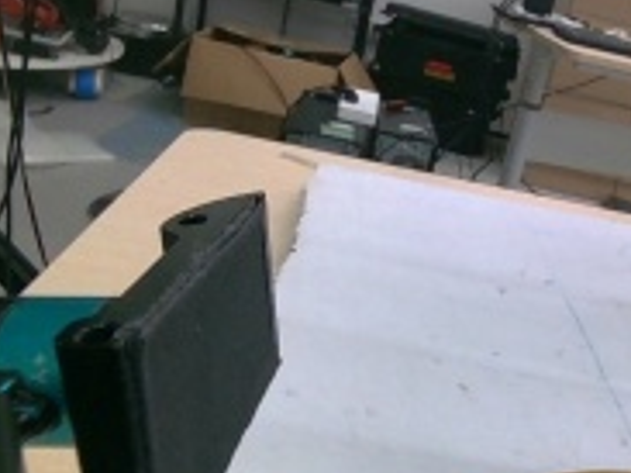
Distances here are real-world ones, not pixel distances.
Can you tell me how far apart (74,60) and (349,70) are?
0.922 metres

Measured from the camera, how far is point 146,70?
3.181 meters

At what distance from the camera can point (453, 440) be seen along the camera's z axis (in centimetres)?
24.1

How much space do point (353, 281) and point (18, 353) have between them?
0.855ft

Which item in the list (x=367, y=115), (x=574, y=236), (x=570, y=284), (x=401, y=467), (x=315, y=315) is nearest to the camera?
(x=401, y=467)

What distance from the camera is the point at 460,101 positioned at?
2835 mm

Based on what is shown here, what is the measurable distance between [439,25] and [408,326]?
2657mm

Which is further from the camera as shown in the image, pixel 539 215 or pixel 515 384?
pixel 539 215

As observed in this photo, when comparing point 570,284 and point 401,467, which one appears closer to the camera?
point 401,467

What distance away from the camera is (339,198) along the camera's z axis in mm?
430

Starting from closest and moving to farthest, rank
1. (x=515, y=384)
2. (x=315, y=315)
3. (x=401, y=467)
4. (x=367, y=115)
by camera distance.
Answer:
(x=401, y=467), (x=515, y=384), (x=315, y=315), (x=367, y=115)

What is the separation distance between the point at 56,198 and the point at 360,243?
1773 mm

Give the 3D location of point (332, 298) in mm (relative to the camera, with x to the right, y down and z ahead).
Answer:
(9, 26, 320)

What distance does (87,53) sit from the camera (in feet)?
9.242

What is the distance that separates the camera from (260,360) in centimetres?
10.0

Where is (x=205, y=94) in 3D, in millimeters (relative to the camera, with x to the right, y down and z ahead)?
(-360, -484, 2655)

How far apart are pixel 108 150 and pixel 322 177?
6.635 ft

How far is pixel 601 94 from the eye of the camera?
8.381ft

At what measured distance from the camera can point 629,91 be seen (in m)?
2.523

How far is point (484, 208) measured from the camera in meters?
0.448

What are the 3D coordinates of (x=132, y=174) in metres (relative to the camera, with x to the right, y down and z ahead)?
(-0.496, -0.177, 2.240)

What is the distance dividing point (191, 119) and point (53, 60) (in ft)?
1.526

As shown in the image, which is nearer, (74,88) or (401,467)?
(401,467)
